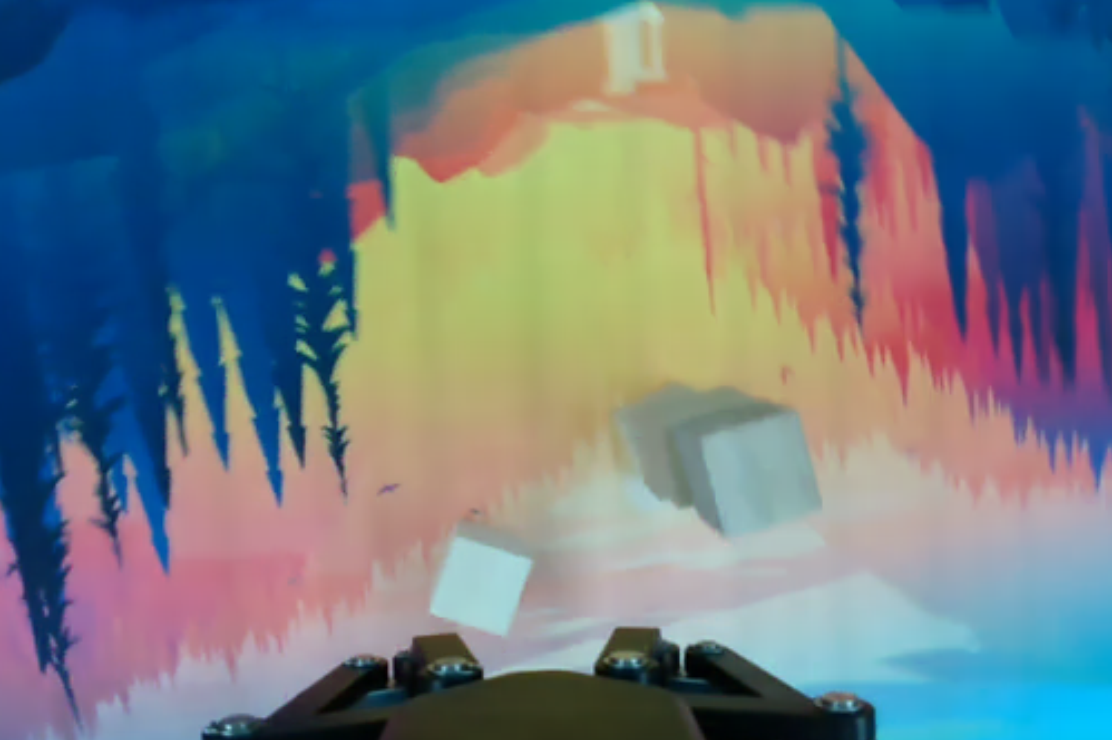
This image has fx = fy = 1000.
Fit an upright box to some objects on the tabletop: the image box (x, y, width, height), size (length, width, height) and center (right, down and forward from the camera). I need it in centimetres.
white cube: [430, 522, 103, 113], [3.2, 3.1, 3.0], [-2.9, 7.7, 37.7] cm

